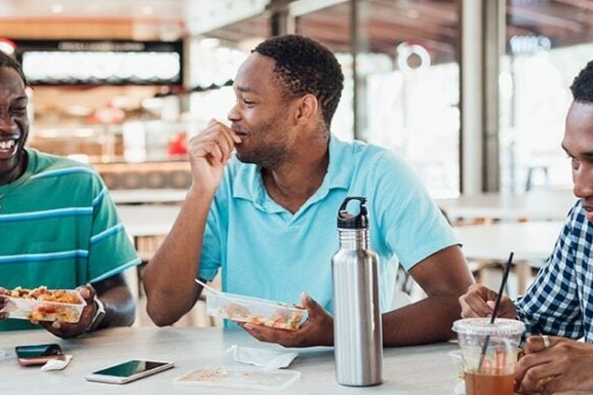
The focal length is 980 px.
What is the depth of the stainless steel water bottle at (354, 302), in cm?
155.7
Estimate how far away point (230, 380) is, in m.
1.621
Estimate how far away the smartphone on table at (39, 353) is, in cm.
180.4
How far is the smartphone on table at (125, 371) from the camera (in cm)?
167.3
